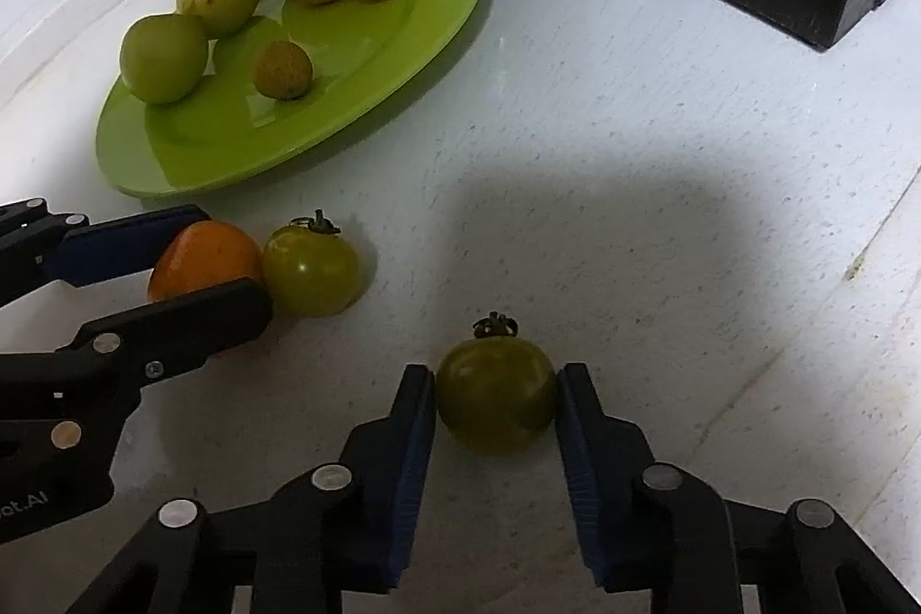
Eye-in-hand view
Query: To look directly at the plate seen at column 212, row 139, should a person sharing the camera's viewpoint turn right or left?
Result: left
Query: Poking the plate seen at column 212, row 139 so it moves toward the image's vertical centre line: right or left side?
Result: left
